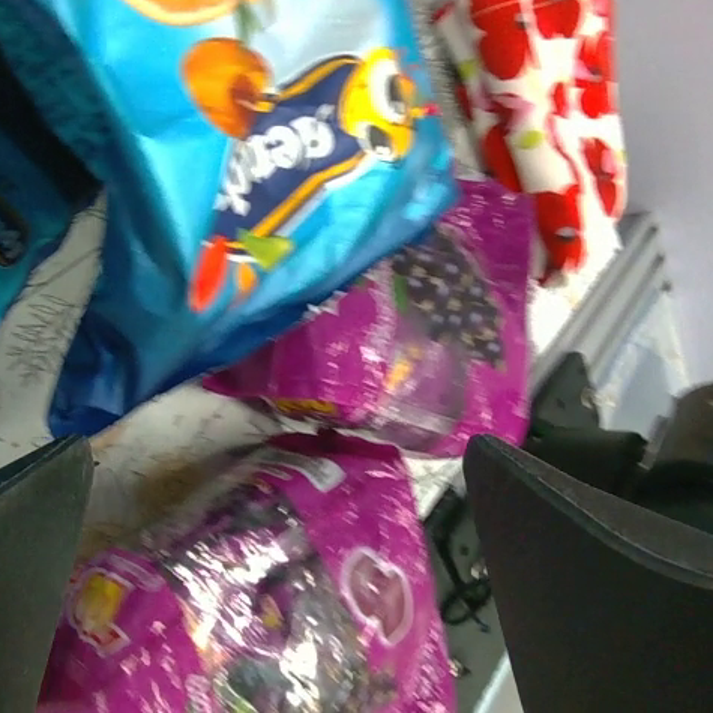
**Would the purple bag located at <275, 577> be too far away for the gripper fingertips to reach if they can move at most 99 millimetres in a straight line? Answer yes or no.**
No

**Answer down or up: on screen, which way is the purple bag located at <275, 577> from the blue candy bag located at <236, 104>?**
Down

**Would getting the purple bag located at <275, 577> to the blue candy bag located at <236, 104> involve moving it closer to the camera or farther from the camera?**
Closer

